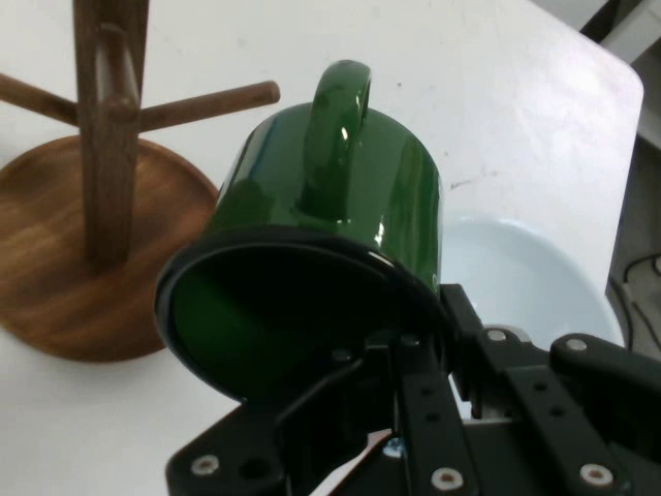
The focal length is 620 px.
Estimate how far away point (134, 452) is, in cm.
33.5
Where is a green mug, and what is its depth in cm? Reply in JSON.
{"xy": [244, 284], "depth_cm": 21.9}
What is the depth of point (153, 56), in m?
0.45
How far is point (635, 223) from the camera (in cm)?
141.5
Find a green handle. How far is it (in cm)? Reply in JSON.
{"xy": [338, 114], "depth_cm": 15.6}
